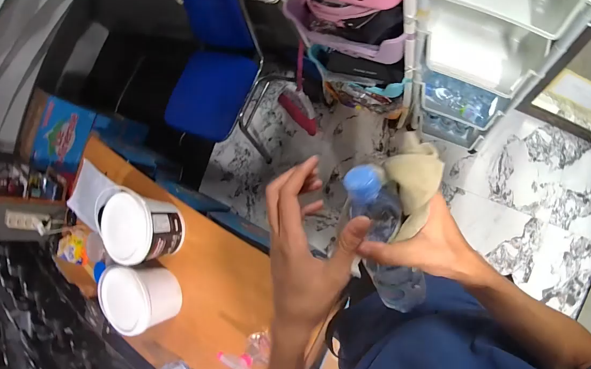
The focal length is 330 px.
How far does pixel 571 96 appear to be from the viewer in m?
0.962

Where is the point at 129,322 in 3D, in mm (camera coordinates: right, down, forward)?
(-503, 380, 812)

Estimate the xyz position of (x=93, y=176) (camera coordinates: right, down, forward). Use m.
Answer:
(-0.870, -0.041, 1.215)

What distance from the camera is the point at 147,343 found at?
1050mm

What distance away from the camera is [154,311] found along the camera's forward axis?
33.04 inches

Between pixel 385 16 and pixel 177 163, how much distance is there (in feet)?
5.563

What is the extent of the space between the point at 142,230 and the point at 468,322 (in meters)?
0.787

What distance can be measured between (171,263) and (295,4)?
908mm

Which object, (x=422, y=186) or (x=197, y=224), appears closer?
(x=422, y=186)

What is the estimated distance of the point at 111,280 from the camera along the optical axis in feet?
2.882

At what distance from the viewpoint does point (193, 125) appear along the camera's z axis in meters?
1.508

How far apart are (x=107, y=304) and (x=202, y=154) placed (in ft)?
4.285

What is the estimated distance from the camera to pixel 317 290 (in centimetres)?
30.7

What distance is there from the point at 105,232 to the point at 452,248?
3.005ft

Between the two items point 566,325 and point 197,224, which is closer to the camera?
point 566,325

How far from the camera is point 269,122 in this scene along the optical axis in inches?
75.28

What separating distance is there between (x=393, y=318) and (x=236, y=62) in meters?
1.364

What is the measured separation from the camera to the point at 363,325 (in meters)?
0.525

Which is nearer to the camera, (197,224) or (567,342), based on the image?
(567,342)

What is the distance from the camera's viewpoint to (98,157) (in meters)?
1.256

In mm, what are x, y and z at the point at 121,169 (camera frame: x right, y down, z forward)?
(-700, -63, 1190)
